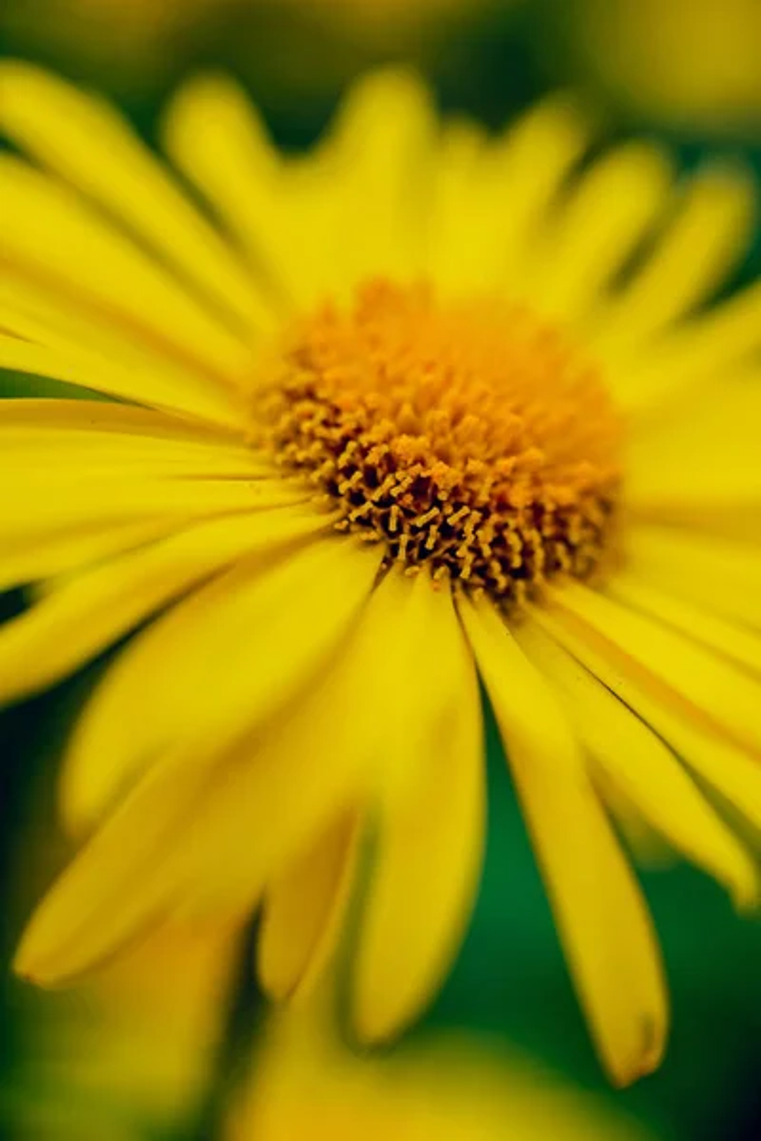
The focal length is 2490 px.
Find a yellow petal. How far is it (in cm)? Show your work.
Pixel: (577, 860)
Edge pixels: (489, 605), (649, 1069)
Apparent size = √((649 - 489)² + (1069 - 605)²) = 491 px
Real size ≈ 2.0 cm
Distance from the camera = focal length · real size / apparent size = 2490 · 2.0 / 491 = 10.1 cm
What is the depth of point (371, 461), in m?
0.116
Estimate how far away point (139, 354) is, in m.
0.123
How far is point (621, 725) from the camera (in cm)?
10.8
